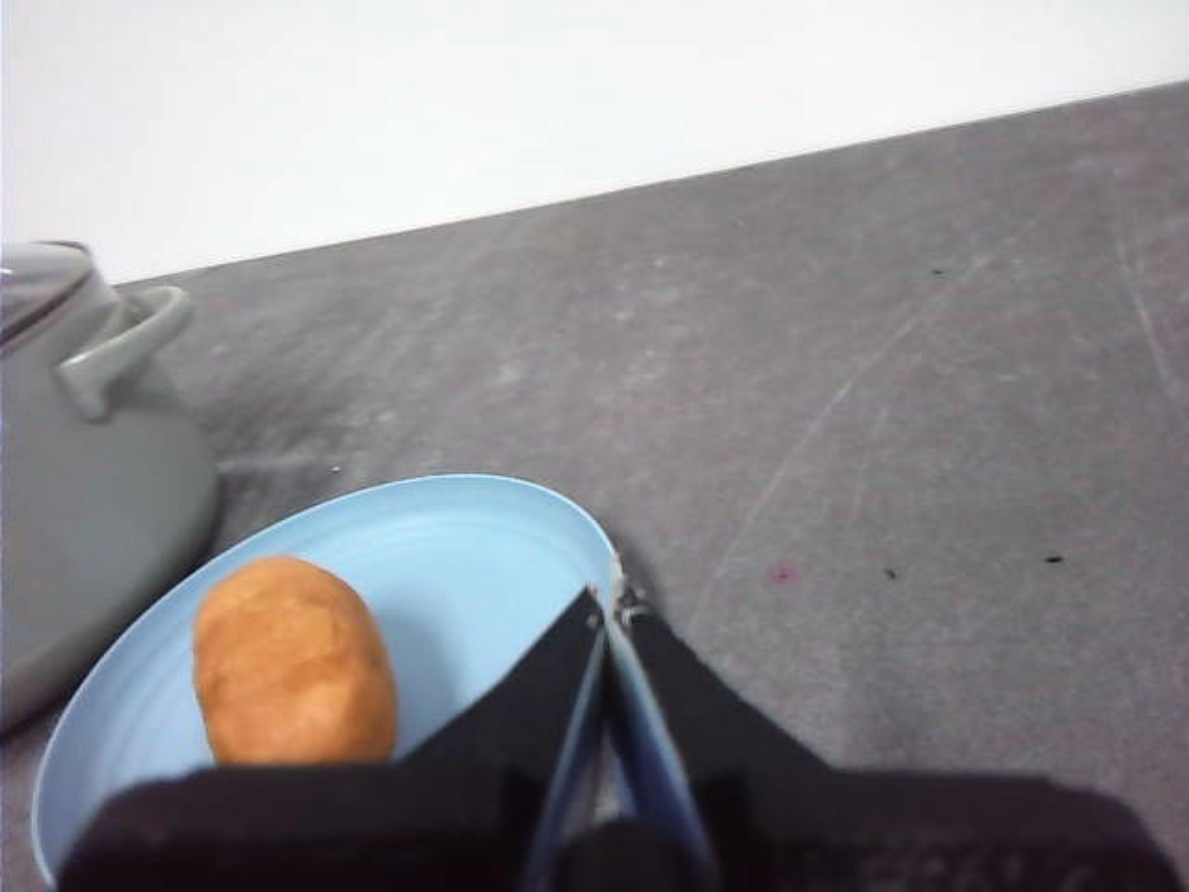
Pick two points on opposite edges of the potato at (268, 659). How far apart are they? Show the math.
Actual span ≈ 5.9 cm
Edge pixels: (192, 659), (391, 659)
Span in the image = 391 - 192 = 199 px
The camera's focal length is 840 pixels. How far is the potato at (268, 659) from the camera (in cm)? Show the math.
Distance from the camera = focal length · actual span / span in the image = 840 · 5.9 / 199 = 24.9 cm
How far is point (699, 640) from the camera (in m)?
0.29
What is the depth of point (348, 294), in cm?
69.0
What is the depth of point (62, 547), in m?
0.31
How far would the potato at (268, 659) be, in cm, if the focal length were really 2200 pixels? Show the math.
Distance from the camera = focal length · actual span / span in the image = 2200 · 5.9 / 199 = 65.2 cm
